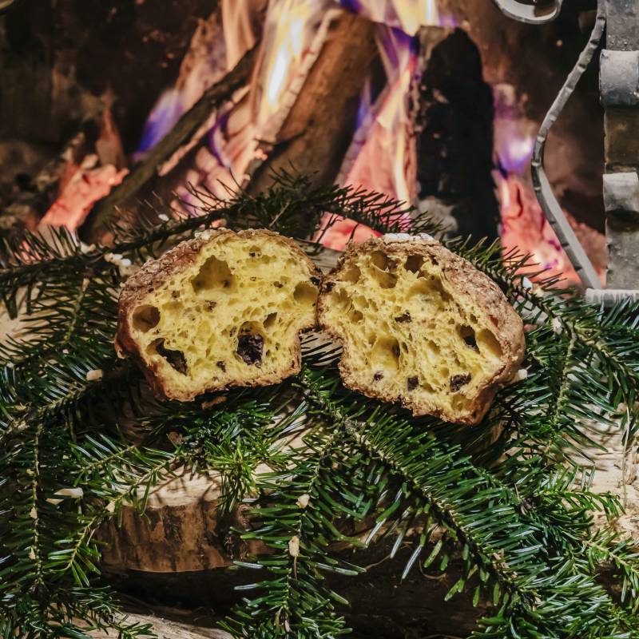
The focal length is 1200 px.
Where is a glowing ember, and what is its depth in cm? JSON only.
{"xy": [82, 192], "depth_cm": 110.6}
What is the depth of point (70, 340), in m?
0.804
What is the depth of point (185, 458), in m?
0.740
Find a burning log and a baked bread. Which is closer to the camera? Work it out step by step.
Burning log: at (457, 133), depth ≈ 100.4 cm
Baked bread: at (420, 327), depth ≈ 73.0 cm
Depths: 73.0 < 100.4
Closer: baked bread
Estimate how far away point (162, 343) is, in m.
0.748
